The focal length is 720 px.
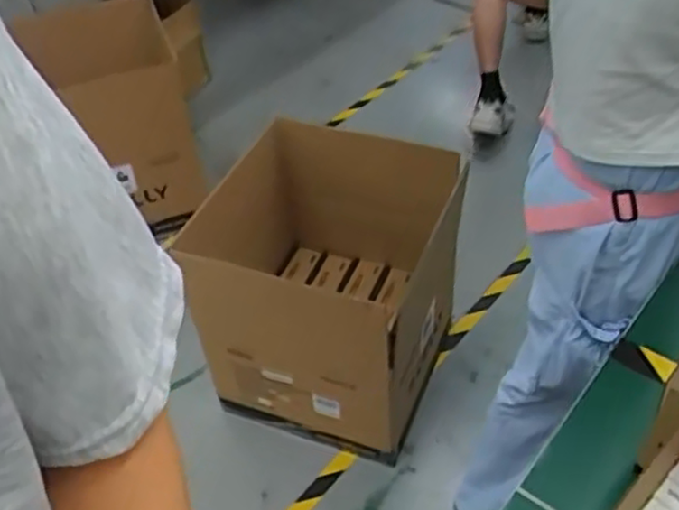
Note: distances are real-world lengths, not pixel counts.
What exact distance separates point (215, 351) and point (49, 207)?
1370 mm

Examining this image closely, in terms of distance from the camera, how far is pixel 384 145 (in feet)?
5.17

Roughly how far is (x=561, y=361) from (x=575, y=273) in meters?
0.17

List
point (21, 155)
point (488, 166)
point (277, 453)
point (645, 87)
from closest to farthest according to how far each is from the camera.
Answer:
1. point (21, 155)
2. point (645, 87)
3. point (277, 453)
4. point (488, 166)

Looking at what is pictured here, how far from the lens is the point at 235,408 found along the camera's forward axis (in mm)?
1734

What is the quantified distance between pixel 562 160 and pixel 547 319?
0.24 meters

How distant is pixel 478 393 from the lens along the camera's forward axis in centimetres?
179.4

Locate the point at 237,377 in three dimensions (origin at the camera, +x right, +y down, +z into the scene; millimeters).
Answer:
(-232, 278, 1633)

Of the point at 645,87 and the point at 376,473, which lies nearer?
the point at 645,87

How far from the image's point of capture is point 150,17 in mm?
2311

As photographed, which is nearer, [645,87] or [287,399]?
[645,87]

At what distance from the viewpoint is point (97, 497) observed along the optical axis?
0.35m

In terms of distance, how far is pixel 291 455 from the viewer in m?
1.69

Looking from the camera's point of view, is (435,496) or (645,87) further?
(435,496)

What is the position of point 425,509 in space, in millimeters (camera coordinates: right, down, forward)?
(183, 540, 1524)

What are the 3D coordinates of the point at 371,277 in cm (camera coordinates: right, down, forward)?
(8.6, 6.0, 192.3)

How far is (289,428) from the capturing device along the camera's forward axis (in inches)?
67.66

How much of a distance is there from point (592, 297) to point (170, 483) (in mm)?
749

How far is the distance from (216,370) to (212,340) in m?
0.12

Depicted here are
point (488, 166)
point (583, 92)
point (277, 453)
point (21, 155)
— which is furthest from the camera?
point (488, 166)

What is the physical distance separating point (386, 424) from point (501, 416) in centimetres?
32.6

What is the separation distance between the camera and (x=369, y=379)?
1.45 meters

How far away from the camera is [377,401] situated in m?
1.50
